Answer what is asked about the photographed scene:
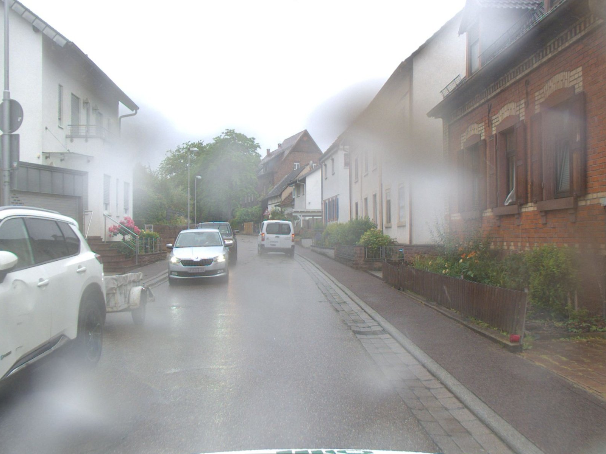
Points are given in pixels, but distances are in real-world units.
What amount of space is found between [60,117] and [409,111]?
41.4ft

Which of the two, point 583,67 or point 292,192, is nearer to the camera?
point 583,67

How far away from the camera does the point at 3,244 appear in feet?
14.5

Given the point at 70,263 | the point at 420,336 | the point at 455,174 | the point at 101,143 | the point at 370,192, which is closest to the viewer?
the point at 70,263

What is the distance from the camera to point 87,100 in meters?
24.6

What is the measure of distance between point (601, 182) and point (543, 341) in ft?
8.82

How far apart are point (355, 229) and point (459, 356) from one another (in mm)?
18726

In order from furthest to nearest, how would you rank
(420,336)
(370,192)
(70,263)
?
1. (370,192)
2. (420,336)
3. (70,263)

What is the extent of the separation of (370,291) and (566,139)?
5.47m

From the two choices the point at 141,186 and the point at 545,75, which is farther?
the point at 141,186

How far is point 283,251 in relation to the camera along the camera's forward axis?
31607mm

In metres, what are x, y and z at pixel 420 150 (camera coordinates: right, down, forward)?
(4.04, -2.49, 21.00)

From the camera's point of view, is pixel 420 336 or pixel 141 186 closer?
pixel 420 336

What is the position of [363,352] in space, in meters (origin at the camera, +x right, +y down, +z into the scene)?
(0.76, 1.49, 7.63)

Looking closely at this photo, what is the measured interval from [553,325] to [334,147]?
37694mm

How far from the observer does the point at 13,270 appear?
467cm

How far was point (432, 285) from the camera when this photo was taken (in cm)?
1148

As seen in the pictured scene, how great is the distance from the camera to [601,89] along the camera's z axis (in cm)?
915

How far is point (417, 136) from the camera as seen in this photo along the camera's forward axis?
68.9 feet

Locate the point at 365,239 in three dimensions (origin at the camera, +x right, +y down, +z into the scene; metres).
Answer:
(2.17, 0.43, 21.47)

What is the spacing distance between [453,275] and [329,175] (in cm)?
3699

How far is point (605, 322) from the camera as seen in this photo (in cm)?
873

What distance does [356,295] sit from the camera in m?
13.7
